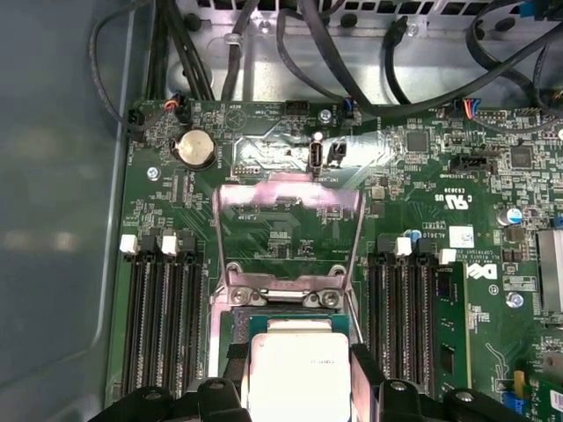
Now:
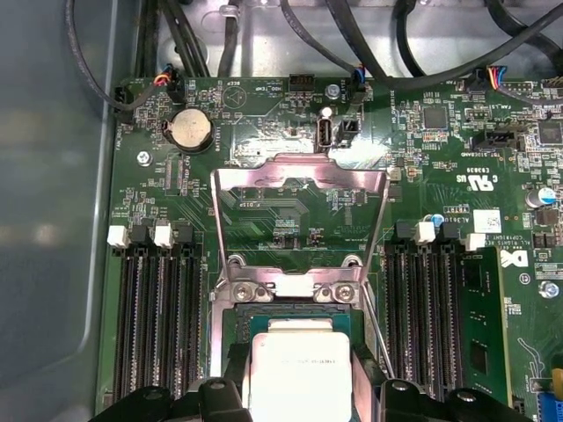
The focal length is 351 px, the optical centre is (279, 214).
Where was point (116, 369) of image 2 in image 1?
[124, 363]
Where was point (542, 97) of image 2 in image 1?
[514, 125]
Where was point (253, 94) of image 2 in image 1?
[253, 117]
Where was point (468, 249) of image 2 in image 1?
[441, 262]
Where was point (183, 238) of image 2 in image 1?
[187, 247]
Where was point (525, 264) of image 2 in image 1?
[494, 276]
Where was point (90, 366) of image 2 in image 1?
[101, 359]
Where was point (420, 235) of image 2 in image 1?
[398, 249]
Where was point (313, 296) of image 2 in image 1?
[302, 301]
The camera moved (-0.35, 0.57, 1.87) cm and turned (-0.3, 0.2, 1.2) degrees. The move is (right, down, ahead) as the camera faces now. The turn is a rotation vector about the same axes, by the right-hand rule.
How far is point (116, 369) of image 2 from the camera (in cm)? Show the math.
In image 1: (124, 363)
Lens distortion: small
With the camera's turn undone = (124, 363) rotated by (0.3, -0.2, -1.2) degrees = (126, 364)
Disparity in x = 126 - 116 = 10 px
Pixels from centre = 126 - 279 = -153 px
Depth = (focal length * move right - pixels from centre * move ahead) / disparity = (351 * (-0.35) - (-153) * 1.87) / 10 = (-122.85 - (-286.11)) / 10 = 163.26 / 10 = 16.3 cm
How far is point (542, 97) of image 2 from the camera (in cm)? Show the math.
In image 1: (514, 125)
Lens distortion: small
With the camera's turn undone = (514, 125) rotated by (0.3, -0.2, -1.2) degrees = (511, 118)
Disparity in x = 511 - 542 = -31 px
Pixels from centre = 511 - 279 = 232 px
Depth = (focal length * move right - pixels from centre * move ahead) / disparity = (351 * (-0.35) - 232 * 1.87) / (-31) = (-122.85 - 433.84) / (-31) = -556.69 / (-31) = 18.0 cm
